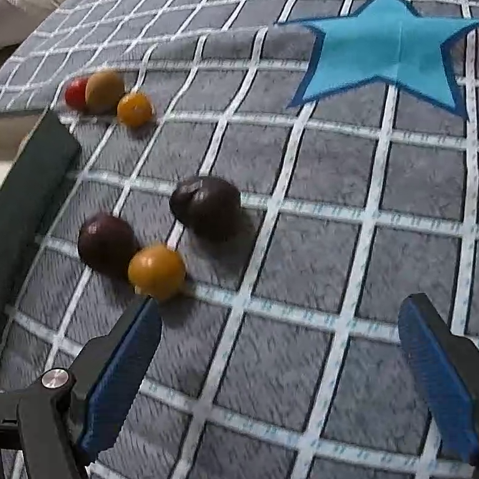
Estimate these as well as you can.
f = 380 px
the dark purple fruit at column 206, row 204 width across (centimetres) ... 2.8
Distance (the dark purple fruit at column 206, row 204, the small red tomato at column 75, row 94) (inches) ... 5.9
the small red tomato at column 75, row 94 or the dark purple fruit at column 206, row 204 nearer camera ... dark purple fruit
